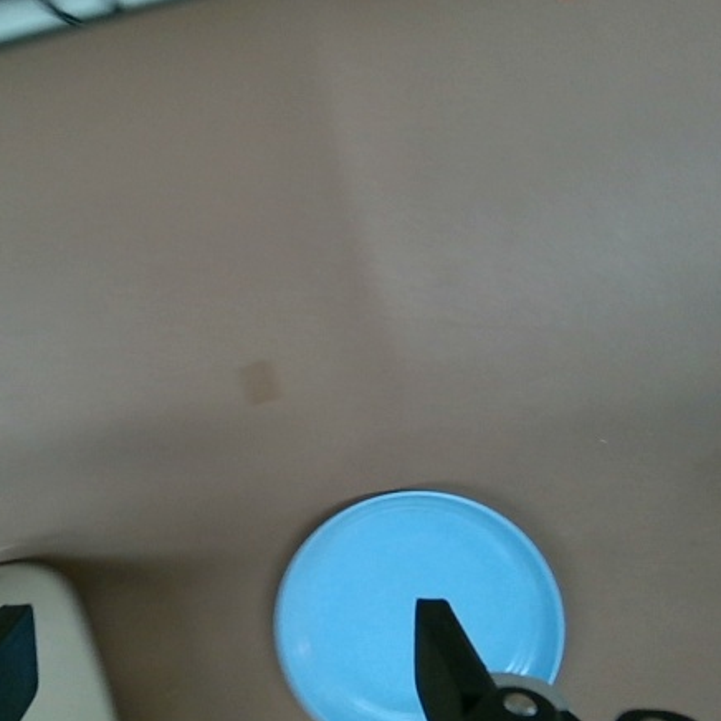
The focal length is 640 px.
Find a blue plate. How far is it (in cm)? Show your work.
Location: (402, 548)
Edge pixels: (287, 681), (534, 549)
Apparent span = √((534 − 287)² + (681 − 549)²) = 280 px
Actual span ≈ 19.9 cm
Distance = focal length × actual span / apparent span = 640 × 19.9 / 280 = 45.5 cm
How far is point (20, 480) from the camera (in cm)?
49.4
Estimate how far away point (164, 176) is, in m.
0.47
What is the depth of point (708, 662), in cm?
45.4
